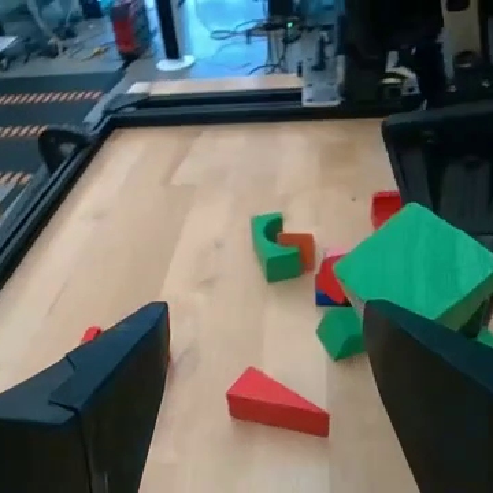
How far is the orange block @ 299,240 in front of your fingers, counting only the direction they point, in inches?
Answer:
10.4
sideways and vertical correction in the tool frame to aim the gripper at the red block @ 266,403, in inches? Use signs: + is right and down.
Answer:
+0.5, +5.0
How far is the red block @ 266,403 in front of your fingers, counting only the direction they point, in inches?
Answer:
5.1
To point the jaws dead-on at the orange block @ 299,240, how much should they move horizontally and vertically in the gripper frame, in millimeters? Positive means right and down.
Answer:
+50, +66
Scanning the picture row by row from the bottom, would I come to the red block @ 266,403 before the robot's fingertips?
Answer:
yes
